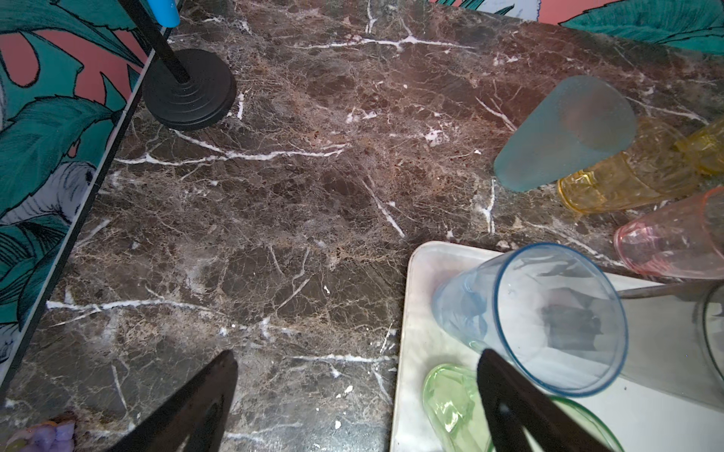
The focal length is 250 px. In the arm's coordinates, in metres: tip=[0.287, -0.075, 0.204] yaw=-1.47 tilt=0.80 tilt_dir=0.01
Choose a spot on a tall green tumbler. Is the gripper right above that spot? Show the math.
Tall green tumbler: pixel (579, 127)
Going straight down, the gripper lands at: (340, 329)
Offset right in the image ≈ 0.208 m
Offset up in the image ≈ 0.162 m
Image right, in the arm's axes = (cos(yaw), sin(yaw)) = (cos(-1.47), sin(-1.47)) = (0.101, -0.995)
Image up, in the arm's axes = (-sin(yaw), cos(yaw)) = (0.995, 0.101)
Move = offset right × image right + offset up × image up = 0.208 × (0.101, -0.995) + 0.162 × (0.995, 0.101) = (0.182, -0.191) m
Target = tip + move = (0.287, -0.075) + (0.182, -0.191) = (0.469, -0.266) m
Length of the move = √(0.182² + (-0.191)²) = 0.264 m
Lined up (within 0.02 m)? 0.264 ≥ 0.02, so no
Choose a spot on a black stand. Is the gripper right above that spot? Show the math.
Black stand: pixel (189, 83)
Going straight down, the gripper lands at: (340, 329)
Offset right in the image ≈ -0.196 m
Offset up in the image ≈ 0.275 m
Image right, in the arm's axes = (cos(yaw), sin(yaw)) = (cos(-1.47), sin(-1.47)) = (0.101, -0.995)
Image up, in the arm's axes = (-sin(yaw), cos(yaw)) = (0.995, 0.101)
Move = offset right × image right + offset up × image up = -0.196 × (0.101, -0.995) + 0.275 × (0.995, 0.101) = (0.254, 0.223) m
Target = tip + move = (0.287, -0.075) + (0.254, 0.223) = (0.541, 0.148) m
Length of the move = √(0.254² + 0.223²) = 0.338 m
Lined up (within 0.02 m)? 0.338 ≥ 0.02, so no
